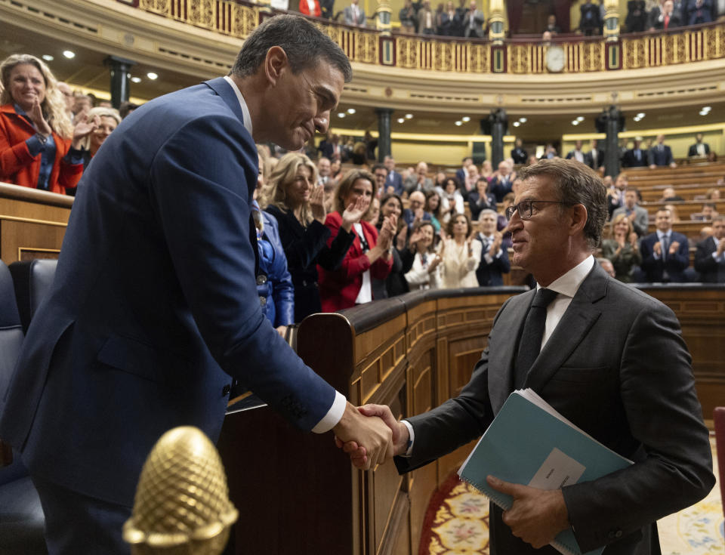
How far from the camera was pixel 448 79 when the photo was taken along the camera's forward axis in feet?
46.8

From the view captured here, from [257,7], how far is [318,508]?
39.5 ft

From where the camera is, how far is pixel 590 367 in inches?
45.4

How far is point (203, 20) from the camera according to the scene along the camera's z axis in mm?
10891

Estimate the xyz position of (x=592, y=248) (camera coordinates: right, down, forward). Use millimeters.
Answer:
(522, -67, 1328)

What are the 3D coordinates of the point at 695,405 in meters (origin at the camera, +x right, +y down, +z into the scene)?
(0.61, 0.24, 1.08)

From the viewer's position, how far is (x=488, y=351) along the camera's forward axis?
1.47m

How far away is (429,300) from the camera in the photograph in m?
3.46

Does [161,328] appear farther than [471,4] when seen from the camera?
No

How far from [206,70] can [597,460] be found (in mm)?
11339

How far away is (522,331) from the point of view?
134 cm

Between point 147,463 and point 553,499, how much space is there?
3.20 feet

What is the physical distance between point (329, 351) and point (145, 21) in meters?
10.5

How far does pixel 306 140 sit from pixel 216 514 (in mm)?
1072

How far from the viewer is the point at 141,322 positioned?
37.1 inches

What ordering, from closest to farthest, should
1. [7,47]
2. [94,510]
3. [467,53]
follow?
1. [94,510]
2. [7,47]
3. [467,53]

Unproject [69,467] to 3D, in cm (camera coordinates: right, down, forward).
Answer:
(-45, 29, 90)

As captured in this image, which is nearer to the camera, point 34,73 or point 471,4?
point 34,73

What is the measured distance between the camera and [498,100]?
14.7 meters

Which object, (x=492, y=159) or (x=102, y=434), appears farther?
(x=492, y=159)

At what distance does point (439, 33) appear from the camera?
14648mm

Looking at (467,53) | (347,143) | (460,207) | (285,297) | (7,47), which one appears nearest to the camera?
(285,297)

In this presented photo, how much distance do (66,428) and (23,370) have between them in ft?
0.46
